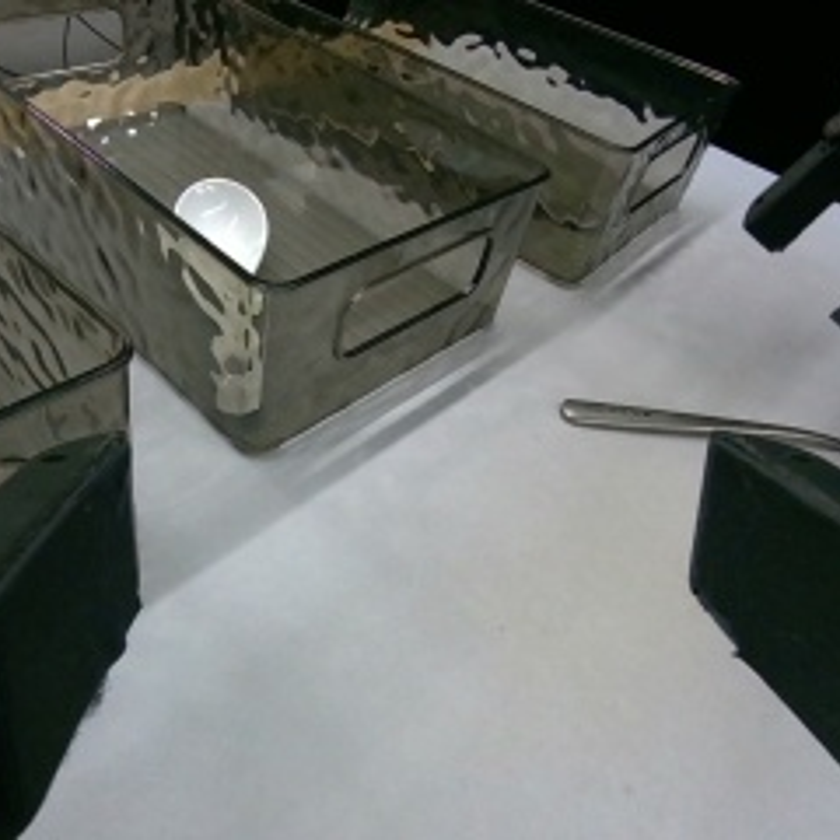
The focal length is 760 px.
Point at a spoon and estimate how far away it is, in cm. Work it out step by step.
Pixel: (218, 204)
Endpoints: (192, 185), (263, 242)
Apparent size = √((263 - 192)² + (242 - 185)²) = 91 px
Physical size ≈ 4.3 cm
Depth = focal length · physical size / apparent size = 760 · 4.3 / 91 = 35.9 cm
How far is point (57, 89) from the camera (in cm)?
41.1
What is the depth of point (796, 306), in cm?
41.2
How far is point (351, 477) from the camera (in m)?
0.277
